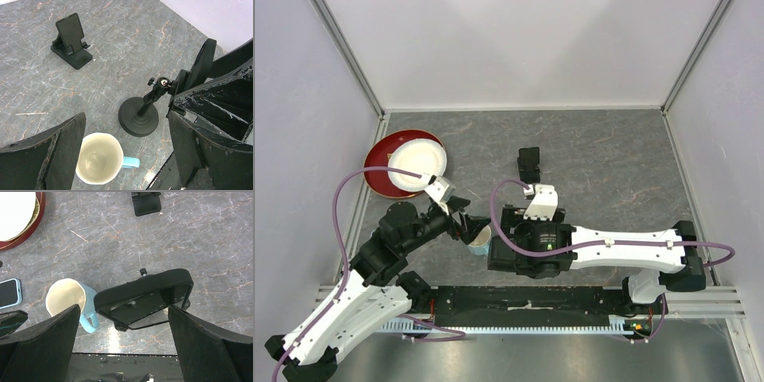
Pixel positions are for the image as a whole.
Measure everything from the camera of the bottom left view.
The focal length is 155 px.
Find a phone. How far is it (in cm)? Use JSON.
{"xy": [8, 293], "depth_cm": 43.5}
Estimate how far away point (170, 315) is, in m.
0.142
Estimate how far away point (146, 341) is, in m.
0.359
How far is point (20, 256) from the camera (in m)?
0.460
